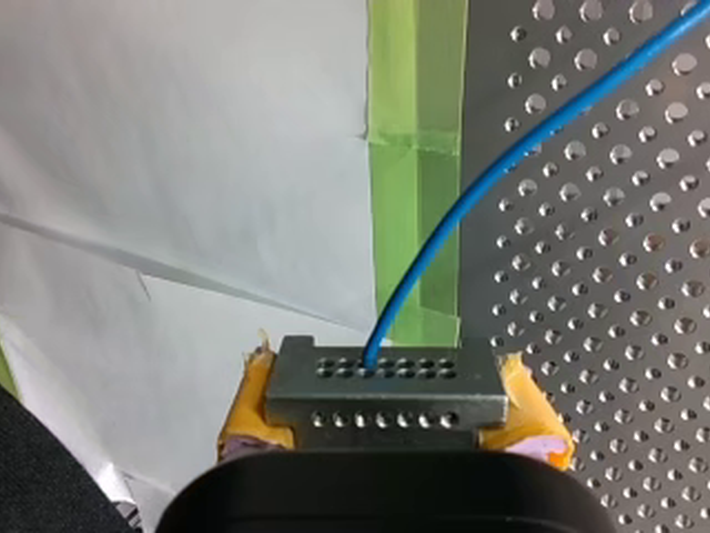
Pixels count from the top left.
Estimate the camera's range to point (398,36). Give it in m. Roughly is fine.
0.32

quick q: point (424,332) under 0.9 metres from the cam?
Yes.

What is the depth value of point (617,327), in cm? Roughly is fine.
34

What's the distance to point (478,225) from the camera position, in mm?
345

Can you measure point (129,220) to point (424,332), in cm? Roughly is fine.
22

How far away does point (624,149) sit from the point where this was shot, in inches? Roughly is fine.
12

